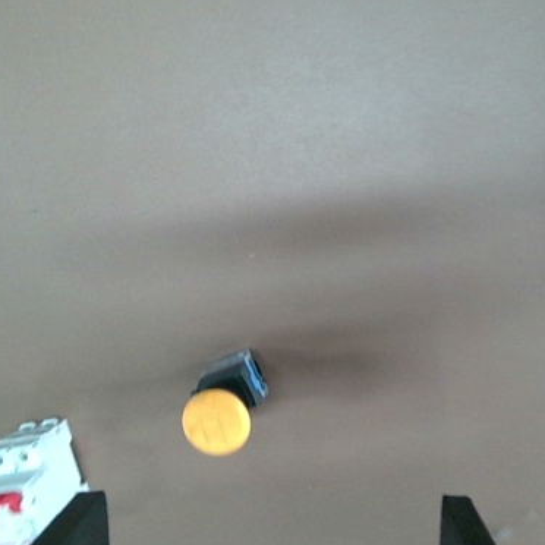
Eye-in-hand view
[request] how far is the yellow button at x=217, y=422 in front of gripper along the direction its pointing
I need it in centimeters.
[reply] The forward distance from the fingertips along the gripper's pointing direction to the yellow button at x=217, y=422 is 15.3 centimeters.
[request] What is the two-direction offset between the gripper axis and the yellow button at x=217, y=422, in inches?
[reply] To center the yellow button at x=217, y=422 on the tool axis, the gripper moves 1.7 inches left and 1.0 inches down.
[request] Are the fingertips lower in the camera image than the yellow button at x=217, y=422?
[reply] Yes.
